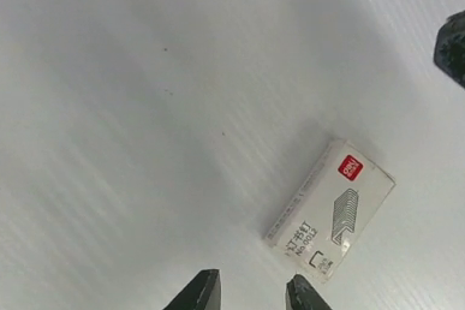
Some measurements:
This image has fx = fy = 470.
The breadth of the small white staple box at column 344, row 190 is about 3 cm.
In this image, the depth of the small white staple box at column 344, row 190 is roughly 20 cm.
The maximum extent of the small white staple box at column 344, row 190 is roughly 5 cm.
